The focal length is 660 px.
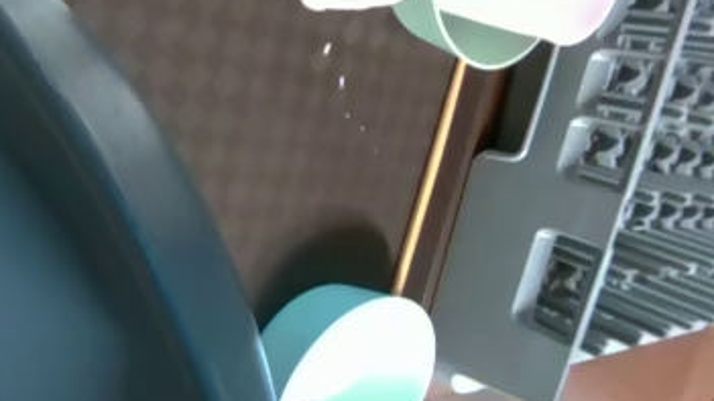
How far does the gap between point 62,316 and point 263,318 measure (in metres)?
0.262

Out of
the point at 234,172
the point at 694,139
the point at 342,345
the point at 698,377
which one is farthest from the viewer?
the point at 698,377

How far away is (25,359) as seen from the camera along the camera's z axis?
11.4 centimetres

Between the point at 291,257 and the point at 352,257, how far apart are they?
48 millimetres

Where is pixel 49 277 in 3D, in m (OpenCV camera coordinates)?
(-0.053, 0.013, 0.109)

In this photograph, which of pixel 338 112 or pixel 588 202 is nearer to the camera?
pixel 338 112

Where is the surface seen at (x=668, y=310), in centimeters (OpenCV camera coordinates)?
(27.9, 10.0, 64.0)

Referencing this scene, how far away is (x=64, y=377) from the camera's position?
4.45 inches

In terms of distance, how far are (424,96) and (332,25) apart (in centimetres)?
8.7

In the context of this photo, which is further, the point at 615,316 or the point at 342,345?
the point at 615,316

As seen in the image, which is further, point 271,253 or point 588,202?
point 588,202

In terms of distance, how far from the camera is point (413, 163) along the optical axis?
0.415m

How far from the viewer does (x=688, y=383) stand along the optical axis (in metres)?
0.946

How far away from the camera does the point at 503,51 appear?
36.7 cm

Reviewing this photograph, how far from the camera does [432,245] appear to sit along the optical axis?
1.464ft

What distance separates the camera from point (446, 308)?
472 mm

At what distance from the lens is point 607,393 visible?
0.753 meters

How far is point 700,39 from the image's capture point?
1.841 ft

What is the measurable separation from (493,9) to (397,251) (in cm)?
16.9

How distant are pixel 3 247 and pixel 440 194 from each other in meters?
0.346

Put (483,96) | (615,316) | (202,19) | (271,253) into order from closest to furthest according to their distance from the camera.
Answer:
(202,19), (271,253), (483,96), (615,316)

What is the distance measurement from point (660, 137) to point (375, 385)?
1.131 feet

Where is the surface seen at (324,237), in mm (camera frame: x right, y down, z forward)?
(-20, 21, 381)
